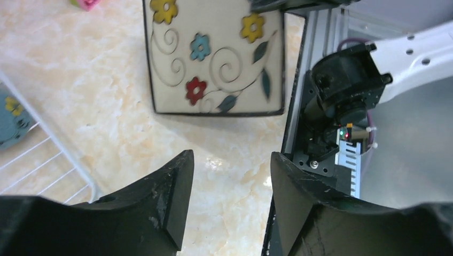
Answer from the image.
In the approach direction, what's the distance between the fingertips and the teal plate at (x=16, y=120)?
Approximately 115 mm

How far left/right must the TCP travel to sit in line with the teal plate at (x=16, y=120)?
275 mm left

